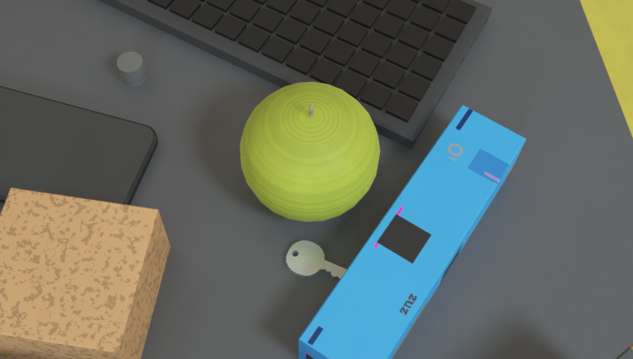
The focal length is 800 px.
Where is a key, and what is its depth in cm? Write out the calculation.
Pixel: (310, 261)
Edge pixels: (305, 277), (323, 252)
Size in pixels = sqrt((323 - 305)**2 + (277 - 252)**2) = 31 px
Actual size ~ 1.9 cm
Distance from the camera = focal length * actual size / size in pixels = 800 * 1.9 / 31 = 49.0 cm
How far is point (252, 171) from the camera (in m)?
0.46
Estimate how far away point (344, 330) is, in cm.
43.1
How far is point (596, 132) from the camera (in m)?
0.54
